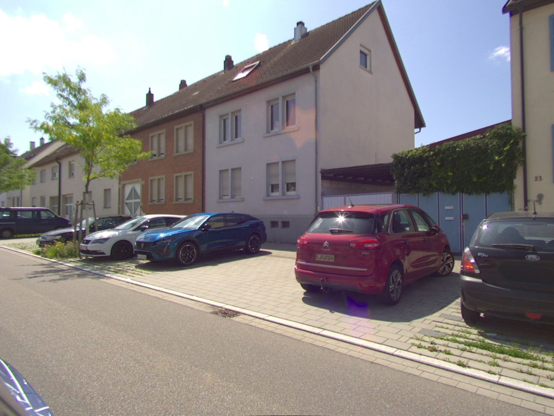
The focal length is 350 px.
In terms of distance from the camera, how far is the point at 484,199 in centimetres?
1014

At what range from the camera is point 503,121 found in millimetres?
9744

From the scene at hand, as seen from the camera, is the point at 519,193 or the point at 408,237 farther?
the point at 519,193

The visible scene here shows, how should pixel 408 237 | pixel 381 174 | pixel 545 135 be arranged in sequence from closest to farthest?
pixel 408 237 < pixel 545 135 < pixel 381 174

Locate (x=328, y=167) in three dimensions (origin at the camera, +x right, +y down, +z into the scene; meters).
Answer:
(2.16, -1.65, 14.49)

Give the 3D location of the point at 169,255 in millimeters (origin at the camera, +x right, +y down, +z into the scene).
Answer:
(-2937, 1258, 9596)

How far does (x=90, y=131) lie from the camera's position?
12.1 metres

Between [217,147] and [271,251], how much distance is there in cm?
809

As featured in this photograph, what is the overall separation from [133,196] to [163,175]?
4.91 metres

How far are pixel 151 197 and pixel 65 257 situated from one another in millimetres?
11649

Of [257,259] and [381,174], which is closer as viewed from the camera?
[257,259]

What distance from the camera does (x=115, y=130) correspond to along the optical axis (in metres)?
12.7

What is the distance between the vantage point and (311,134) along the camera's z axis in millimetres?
14441

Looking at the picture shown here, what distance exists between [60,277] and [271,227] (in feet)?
29.1

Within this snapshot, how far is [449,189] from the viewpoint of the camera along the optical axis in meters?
10.7

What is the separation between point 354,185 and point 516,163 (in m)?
7.04

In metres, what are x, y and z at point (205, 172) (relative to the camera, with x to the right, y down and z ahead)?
(-3.97, -1.91, 19.38)

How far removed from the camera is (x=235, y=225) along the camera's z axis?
11502mm

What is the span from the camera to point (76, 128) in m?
12.9

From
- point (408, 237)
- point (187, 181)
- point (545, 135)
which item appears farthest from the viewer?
point (187, 181)

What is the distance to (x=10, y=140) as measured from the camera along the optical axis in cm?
2522

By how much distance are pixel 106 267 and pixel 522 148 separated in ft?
40.1

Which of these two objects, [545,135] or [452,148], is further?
[452,148]
